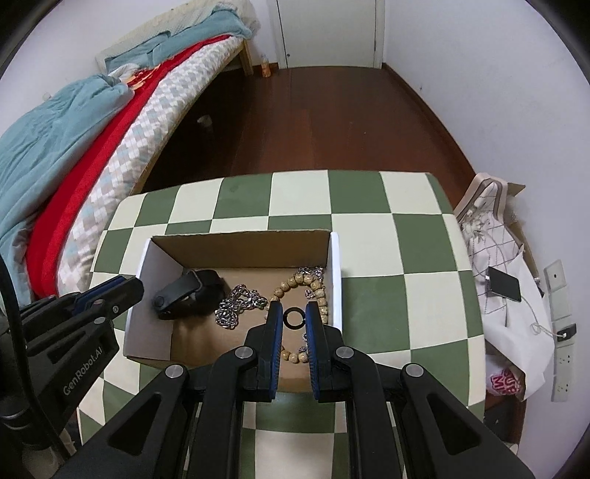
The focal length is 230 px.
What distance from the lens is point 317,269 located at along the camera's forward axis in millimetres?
235

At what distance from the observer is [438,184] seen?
0.920ft

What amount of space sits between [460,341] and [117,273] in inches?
18.11

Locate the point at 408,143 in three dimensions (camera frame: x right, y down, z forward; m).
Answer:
(0.591, -0.550, 0.969)

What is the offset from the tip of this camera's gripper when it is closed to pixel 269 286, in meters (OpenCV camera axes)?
(-0.027, 0.002, 0.107)

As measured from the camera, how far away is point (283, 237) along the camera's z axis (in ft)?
0.624

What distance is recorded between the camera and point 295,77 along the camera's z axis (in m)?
1.436

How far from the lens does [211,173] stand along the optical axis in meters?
0.972

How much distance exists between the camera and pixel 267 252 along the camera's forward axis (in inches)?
8.38

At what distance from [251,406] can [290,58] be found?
226.0cm

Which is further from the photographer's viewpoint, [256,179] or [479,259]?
[479,259]

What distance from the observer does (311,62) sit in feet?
4.982

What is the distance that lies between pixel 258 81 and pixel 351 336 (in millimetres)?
1967

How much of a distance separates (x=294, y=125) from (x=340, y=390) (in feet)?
4.098

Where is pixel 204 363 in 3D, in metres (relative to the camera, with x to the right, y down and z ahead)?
(-0.093, 0.120, 0.204)

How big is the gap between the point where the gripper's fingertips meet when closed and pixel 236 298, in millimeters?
119

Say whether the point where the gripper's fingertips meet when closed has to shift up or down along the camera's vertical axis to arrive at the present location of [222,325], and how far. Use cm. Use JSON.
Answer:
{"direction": "down", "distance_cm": 4.1}

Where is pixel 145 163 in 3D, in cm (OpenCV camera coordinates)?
(-37.4, -21.7, 45.2)

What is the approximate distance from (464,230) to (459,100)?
2.627ft

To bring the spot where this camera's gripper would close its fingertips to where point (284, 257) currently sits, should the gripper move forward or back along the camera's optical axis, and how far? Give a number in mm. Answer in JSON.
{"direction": "forward", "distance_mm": 91}

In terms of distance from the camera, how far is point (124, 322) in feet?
0.756

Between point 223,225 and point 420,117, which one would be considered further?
point 420,117

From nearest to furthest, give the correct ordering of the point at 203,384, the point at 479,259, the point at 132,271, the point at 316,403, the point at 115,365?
the point at 203,384
the point at 316,403
the point at 115,365
the point at 132,271
the point at 479,259

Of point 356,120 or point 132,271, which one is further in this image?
point 356,120

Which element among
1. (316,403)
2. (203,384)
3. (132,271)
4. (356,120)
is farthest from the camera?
(356,120)

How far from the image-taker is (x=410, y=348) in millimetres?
192

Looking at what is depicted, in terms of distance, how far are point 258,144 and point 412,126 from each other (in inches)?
34.62
